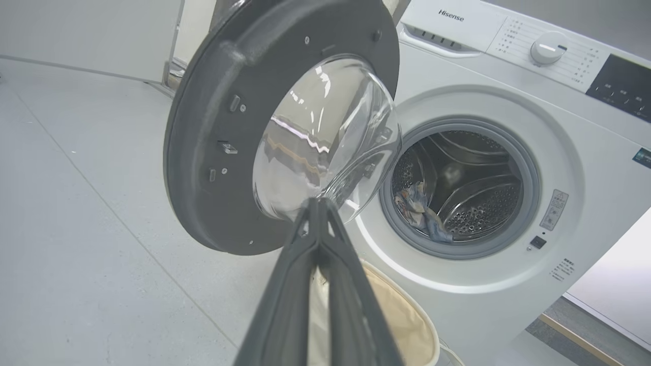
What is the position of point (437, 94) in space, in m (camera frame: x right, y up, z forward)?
(0.258, 0.186, 0.565)

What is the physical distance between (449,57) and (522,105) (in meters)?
0.177

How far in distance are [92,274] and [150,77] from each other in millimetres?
1687

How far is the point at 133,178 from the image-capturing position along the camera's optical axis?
3.008ft

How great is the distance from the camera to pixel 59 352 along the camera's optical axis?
41.3cm

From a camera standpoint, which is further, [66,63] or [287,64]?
[66,63]

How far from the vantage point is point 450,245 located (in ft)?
2.070

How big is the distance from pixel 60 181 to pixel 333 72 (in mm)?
955

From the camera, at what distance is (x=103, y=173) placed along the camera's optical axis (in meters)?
0.867

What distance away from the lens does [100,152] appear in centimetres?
95.8

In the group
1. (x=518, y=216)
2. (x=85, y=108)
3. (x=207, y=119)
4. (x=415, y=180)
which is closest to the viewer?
(x=207, y=119)

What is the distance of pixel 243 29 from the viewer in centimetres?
24.6

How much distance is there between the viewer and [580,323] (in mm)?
1093

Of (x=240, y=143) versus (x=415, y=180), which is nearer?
(x=240, y=143)

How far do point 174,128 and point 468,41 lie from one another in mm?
576

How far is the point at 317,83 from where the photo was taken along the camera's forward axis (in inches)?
12.32

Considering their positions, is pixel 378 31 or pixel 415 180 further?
pixel 415 180

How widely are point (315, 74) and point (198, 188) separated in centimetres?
19.1

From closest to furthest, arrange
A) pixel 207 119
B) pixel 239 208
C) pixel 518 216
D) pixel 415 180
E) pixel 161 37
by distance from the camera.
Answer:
pixel 207 119
pixel 239 208
pixel 518 216
pixel 415 180
pixel 161 37

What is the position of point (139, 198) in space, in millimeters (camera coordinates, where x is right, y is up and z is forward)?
(-622, -75, 838)

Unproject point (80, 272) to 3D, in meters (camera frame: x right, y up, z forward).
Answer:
(-0.559, -0.221, 0.552)

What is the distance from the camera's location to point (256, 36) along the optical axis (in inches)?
9.85

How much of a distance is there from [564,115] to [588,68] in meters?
0.092
